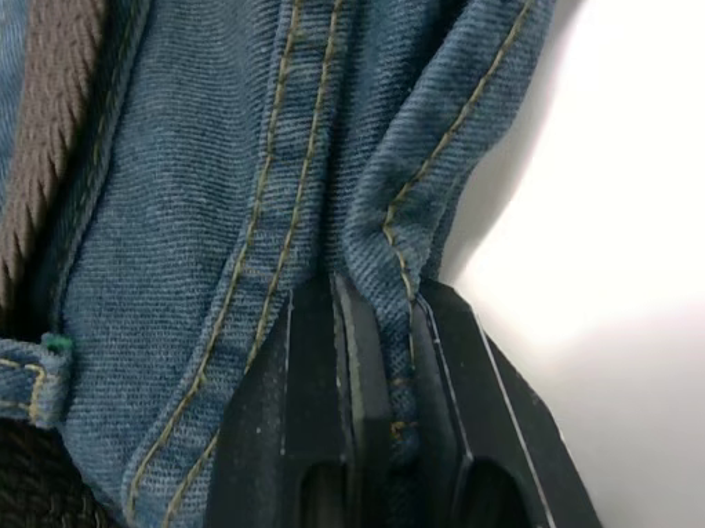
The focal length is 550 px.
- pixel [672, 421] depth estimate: 0.087 metres
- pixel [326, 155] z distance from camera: 0.087 metres
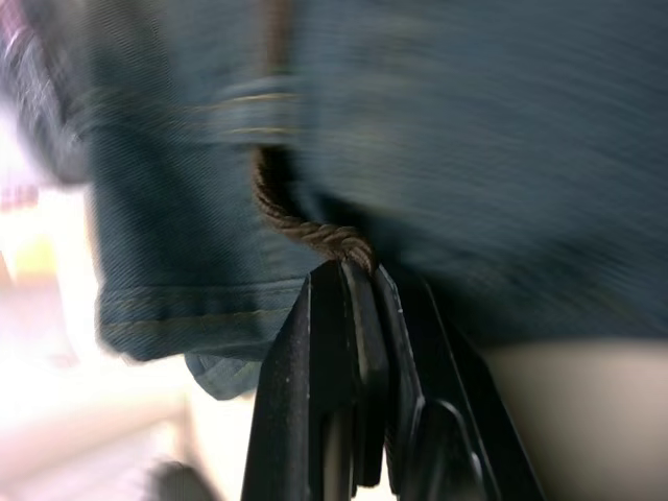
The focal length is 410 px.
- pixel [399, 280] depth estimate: 0.073 metres
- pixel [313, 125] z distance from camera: 0.090 metres
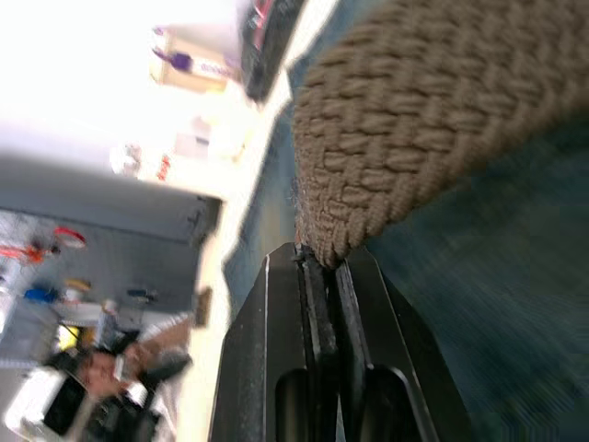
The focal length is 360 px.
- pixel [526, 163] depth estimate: 0.116 metres
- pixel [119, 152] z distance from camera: 0.668 metres
